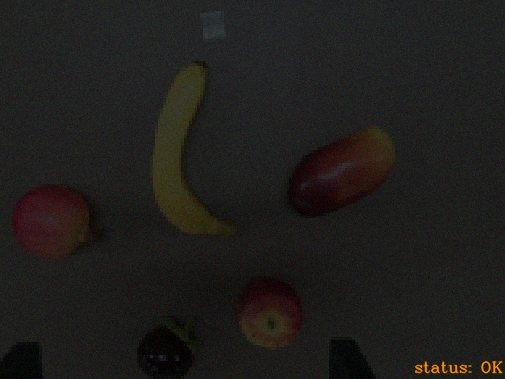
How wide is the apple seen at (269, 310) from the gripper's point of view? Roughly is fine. ~0.07 m
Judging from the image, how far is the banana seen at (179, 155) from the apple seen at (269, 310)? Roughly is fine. ~0.18 m
